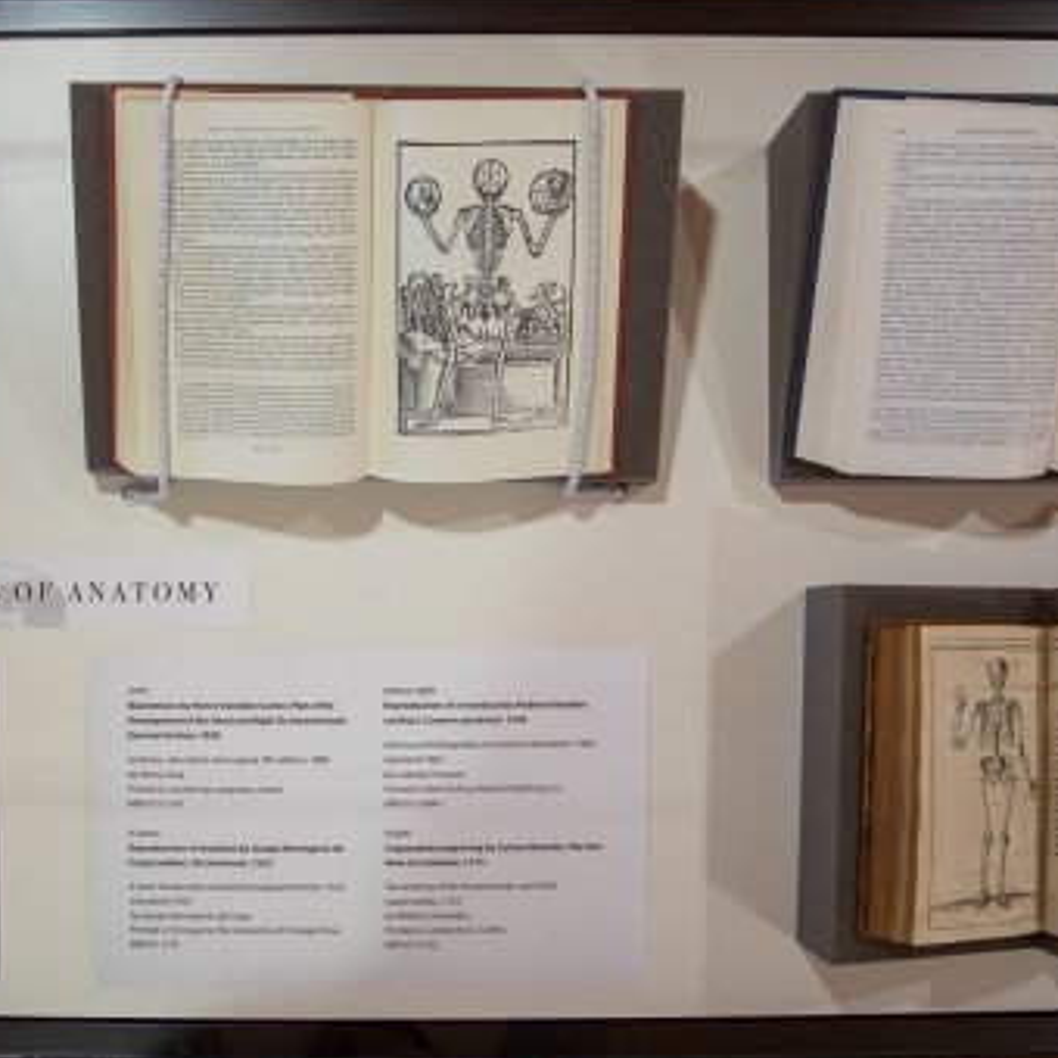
point-to-point distance the anatomical drawing of skeleton near x=483, y=287–the clear strap holding page near x=163, y=300 (m): 0.178
depth at the anatomical drawing of skeleton near x=483, y=287 (m): 0.909
estimated 3D distance, pixel x=60, y=847 to the black display case frame near x=412, y=14 (m): 0.541
range to the clear strap holding page near x=163, y=300 (m): 0.904
pixel x=1015, y=991 / pixel x=838, y=903 distance (m): 0.160
pixel x=838, y=903 distance to camera (m): 0.921
